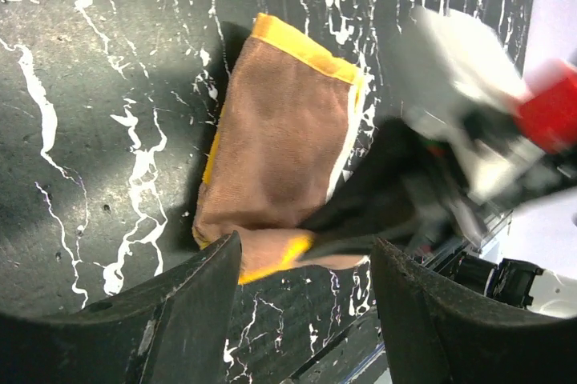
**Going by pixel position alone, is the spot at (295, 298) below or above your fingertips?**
below

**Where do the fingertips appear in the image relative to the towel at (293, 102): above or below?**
below

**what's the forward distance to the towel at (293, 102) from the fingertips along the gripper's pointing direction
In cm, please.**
approximately 13.0 centimeters

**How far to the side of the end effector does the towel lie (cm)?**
left 0.9 centimeters

